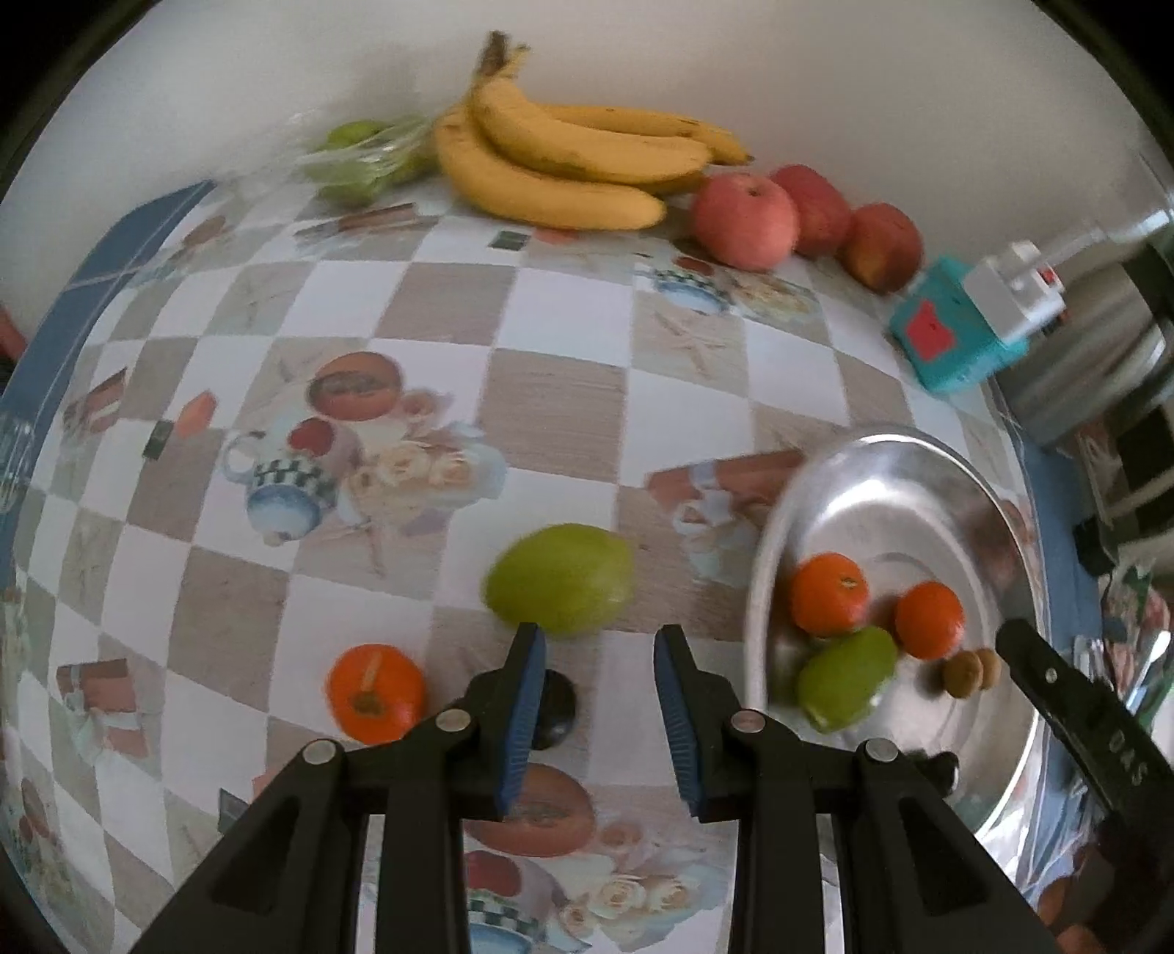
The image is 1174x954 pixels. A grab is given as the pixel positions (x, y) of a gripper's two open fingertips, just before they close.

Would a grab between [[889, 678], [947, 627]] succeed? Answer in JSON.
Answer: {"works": true}

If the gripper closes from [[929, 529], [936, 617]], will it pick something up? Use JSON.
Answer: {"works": false, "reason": "finger_hits_object"}

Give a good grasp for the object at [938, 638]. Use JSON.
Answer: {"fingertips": [[905, 568], [918, 683]]}

